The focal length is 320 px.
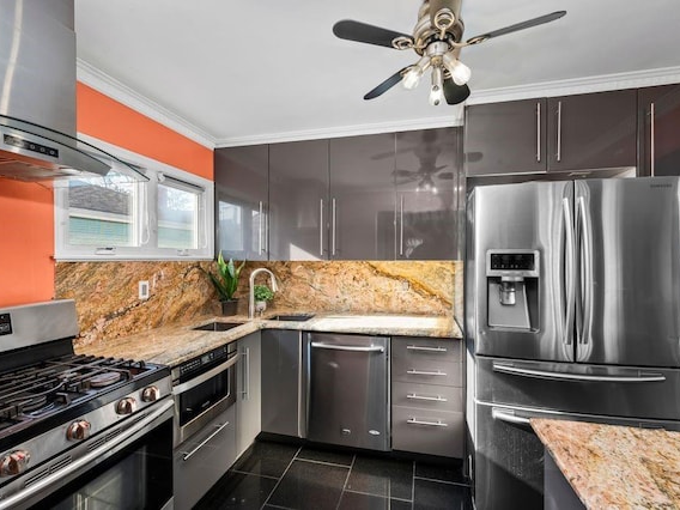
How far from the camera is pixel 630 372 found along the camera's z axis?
1.44m

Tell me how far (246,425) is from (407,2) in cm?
251

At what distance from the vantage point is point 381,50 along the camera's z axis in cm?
155

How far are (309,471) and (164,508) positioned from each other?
0.90m

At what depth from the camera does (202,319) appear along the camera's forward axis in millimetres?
2569

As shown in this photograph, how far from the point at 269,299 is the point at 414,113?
200cm

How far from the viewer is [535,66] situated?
1.67 m

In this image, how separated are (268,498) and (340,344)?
3.12ft

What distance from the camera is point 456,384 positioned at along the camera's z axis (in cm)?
200

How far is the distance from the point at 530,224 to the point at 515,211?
98mm

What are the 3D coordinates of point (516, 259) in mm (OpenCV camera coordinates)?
(891, 20, 1564)

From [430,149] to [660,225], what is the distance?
1.38 meters

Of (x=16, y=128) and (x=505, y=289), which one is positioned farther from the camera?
(x=505, y=289)

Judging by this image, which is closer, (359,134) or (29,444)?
(29,444)

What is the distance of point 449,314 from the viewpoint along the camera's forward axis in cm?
261

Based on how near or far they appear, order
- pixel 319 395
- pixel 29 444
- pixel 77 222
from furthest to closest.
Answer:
pixel 319 395 > pixel 77 222 > pixel 29 444

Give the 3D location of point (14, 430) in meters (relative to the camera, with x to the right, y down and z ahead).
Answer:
(-0.93, 0.50, 0.93)

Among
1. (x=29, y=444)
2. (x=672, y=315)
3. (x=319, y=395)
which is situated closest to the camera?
(x=29, y=444)

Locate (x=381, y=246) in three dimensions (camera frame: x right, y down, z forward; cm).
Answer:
(32, -7, 244)

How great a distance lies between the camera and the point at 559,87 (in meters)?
1.84

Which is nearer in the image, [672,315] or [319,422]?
[672,315]

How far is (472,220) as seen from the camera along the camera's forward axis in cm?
172

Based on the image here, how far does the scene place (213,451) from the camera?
1847mm
